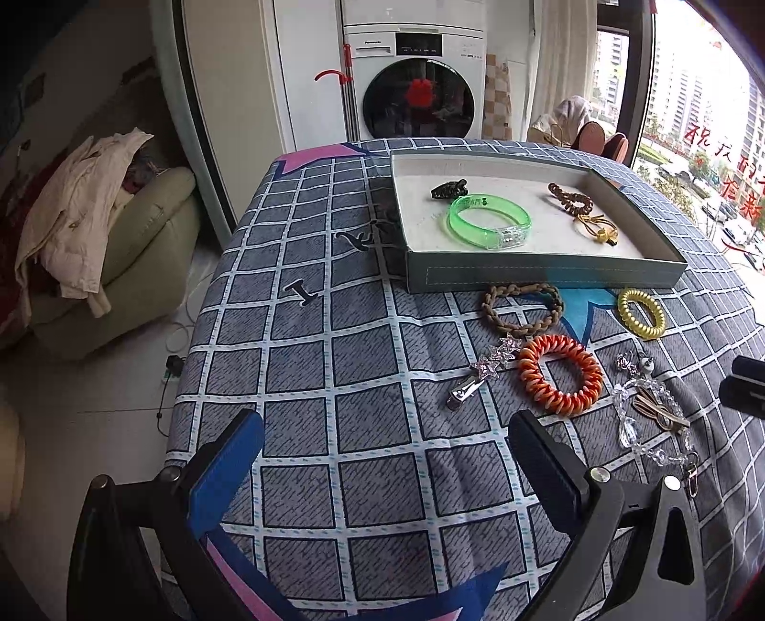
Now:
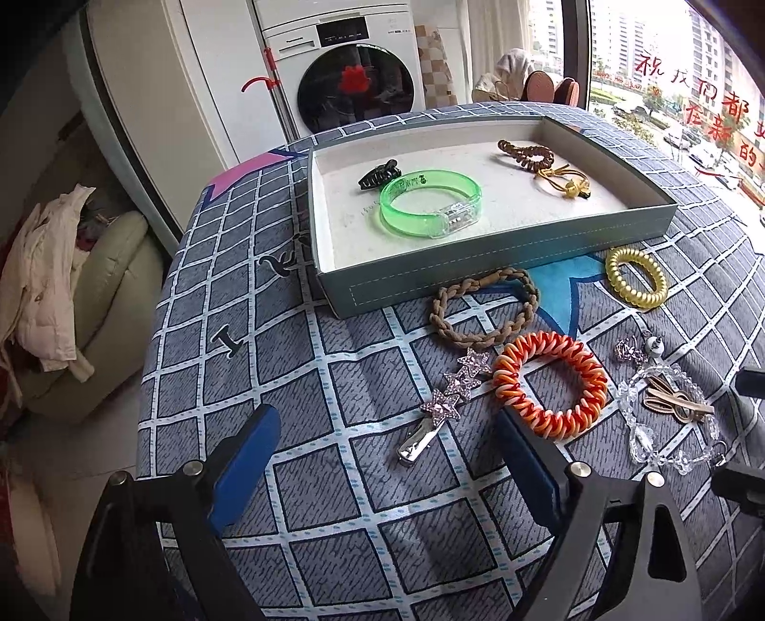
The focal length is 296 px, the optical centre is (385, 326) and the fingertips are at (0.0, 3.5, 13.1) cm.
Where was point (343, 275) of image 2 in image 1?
[425, 257]
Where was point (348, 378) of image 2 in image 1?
[413, 336]
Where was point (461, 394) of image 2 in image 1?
[501, 362]
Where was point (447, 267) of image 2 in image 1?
[501, 271]
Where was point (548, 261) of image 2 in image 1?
[574, 286]
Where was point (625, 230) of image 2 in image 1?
[638, 275]
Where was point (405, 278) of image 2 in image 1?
[468, 272]
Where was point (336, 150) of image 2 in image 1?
[411, 159]
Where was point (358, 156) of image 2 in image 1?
[430, 169]
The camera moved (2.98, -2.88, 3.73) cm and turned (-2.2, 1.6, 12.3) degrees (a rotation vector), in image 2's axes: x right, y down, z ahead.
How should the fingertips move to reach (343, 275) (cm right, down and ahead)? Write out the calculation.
Match in image 1: (425, 257)
Lens distortion: small
With the camera's turn undone = (425, 257) rotated by (2.2, -1.6, -12.3) degrees = (400, 239)
Disparity in x = 400 - 343 = 57 px
Pixels from centre = 400 - 385 = 15 px
Depth = (focal length × move right - pixels from centre × move ahead) / disparity = (296 × 2.98 - 15 × 3.73) / 57 = (882.08 - 55.95) / 57 = 826.13 / 57 = 14.5 cm
Right of the camera = (x - centre x) × depth / focal length = (343 - 385) × 14.5 / 296 = -2.1 cm
Down from the camera = (y - centre y) × depth / focal length = (275 - 326) × 14.5 / 296 = -2.5 cm
From the fingertips = (right, down, depth) - fingertips = (-2.1, -2.5, 14.5) - (0.0, 3.5, 13.1) = (-2.1, -6.0, 1.4) cm
Is that point where the fingertips would close? no
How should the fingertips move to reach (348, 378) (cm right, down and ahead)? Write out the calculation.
Match in image 1: (413, 336)
Lens distortion: small
With the camera's turn undone = (413, 336) rotated by (2.2, -1.6, -12.3) degrees = (405, 319)
Disparity in y = 319 - 378 = -59 px
Pixels from centre = 319 - 326 = -7 px
Depth = (focal length × move down - pixels from centre × move ahead) / disparity = (296 × (-2.88) - (-7) × 3.73) / (-59) = (-852.48 - (-26.11)) / (-59) = -826.37 / (-59) = 14.0 cm
Right of the camera = (x - centre x) × depth / focal length = (348 - 385) × 14.0 / 296 = -1.8 cm
Down from the camera = (y - centre y) × depth / focal length = (378 - 326) × 14.0 / 296 = 2.5 cm
From the fingertips = (right, down, depth) - fingertips = (-1.8, 2.5, 14.0) - (0.0, 3.5, 13.1) = (-1.8, -1.0, 0.9) cm
Is that point where the fingertips would close? maybe
